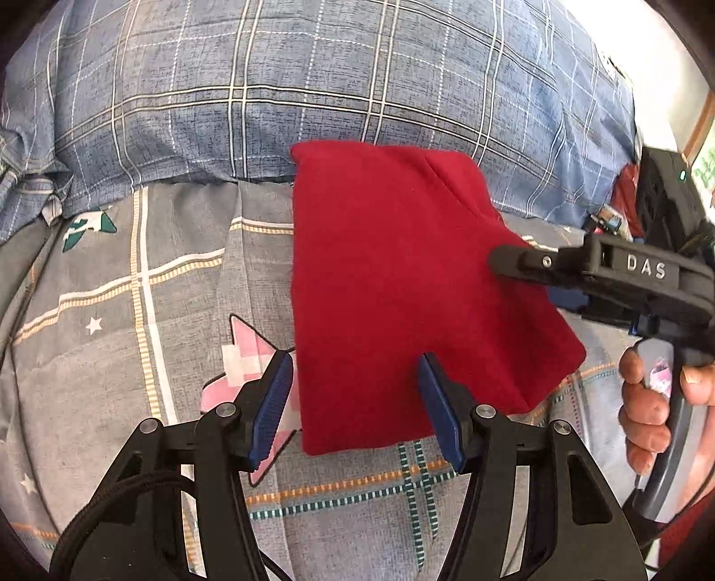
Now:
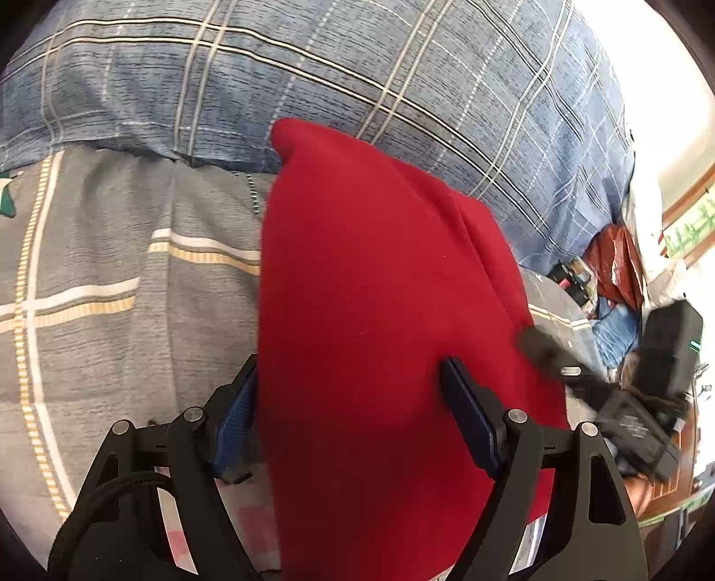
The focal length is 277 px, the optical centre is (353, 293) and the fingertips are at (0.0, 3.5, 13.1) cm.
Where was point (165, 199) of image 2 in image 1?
[236, 204]
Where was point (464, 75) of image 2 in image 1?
[428, 70]
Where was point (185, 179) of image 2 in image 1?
[248, 191]
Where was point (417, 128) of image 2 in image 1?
[405, 121]
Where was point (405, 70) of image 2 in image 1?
[380, 82]
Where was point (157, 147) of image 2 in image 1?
[221, 175]
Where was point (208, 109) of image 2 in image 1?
[252, 143]
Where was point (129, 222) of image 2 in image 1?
[214, 221]
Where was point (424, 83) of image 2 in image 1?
[398, 86]
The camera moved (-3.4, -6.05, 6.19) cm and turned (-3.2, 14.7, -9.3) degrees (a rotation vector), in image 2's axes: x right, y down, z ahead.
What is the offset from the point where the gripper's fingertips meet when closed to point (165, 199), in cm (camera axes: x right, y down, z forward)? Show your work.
Same point in image 1: (236, 204)
Lens distortion: large, but it mostly cancels out here
Corrected for the turn = (236, 204) rotated by (3.2, -14.7, 9.3) degrees = (157, 144)
Parallax in y = 144 - 199 = -55 px
Pixels from centre = 144 - 293 = -149 px
Depth = (focal length * move down - pixels from centre * move ahead) / parallax = (277 * (-6.05) - (-149) * 6.19) / (-55) = (-1675.85 - (-922.31)) / (-55) = -753.54 / (-55) = 13.7 cm
Right of the camera ≈ -11.7 cm
Down from the camera ≈ -5.9 cm
From the fingertips = (right, down, depth) - fingertips = (-11.7, -5.9, 13.7) - (0.0, 3.5, 13.1) = (-11.7, -9.4, 0.6) cm
Between the fingers? no
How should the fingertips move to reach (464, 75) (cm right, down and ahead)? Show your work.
Same point in image 1: (428, 70)
Lens distortion: too large to triangulate
Estimated depth ≈ 18.1 cm
Right of the camera ≈ 10.3 cm
Down from the camera ≈ -20.2 cm
From the fingertips = (right, down, depth) - fingertips = (10.3, -20.2, 18.1) - (0.0, 3.5, 13.1) = (10.3, -23.7, 5.0) cm
Between the fingers? no
